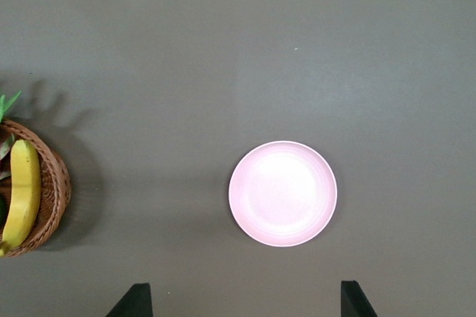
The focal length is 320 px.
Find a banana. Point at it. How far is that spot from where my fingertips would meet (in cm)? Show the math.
Where the fingertips would meet: pixel (246, 288), depth ≈ 16.4 cm
Banana: pixel (25, 166), depth ≈ 53.9 cm
Forward = object depth − fingertip depth = 53.9 − 16.4 = 37.5 cm
Right of the fingertips ≈ -40.0 cm
Down from the fingertips ≈ -6.8 cm
Straight-line distance = √(forward² + right² + down²) = √(37.5² + (-40.0)² + (-6.8)²) = 55.2 cm
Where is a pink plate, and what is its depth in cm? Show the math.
Pixel: (283, 191)
Edges: (228, 193), (336, 193)
Apparent span = 336 − 228 = 108 px
Physical span ≈ 19.7 cm
Depth = focal length × physical span ÷ apparent span = 320 × 19.7 ÷ 108 = 58.4 cm
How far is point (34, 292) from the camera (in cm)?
63.8
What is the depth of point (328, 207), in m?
0.591
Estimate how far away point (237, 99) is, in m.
0.585
